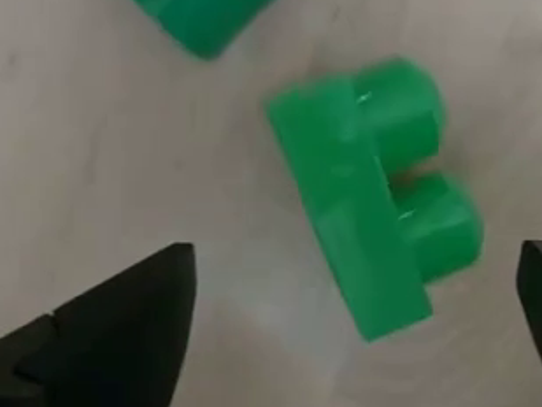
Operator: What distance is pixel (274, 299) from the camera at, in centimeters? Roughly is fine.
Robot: 17
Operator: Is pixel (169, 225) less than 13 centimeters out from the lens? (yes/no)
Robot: no
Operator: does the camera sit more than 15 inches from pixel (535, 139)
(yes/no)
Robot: no
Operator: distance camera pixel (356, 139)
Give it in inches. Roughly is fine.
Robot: 5
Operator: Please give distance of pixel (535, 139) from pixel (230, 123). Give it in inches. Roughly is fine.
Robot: 3
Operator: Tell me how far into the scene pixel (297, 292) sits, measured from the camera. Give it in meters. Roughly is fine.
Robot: 0.17
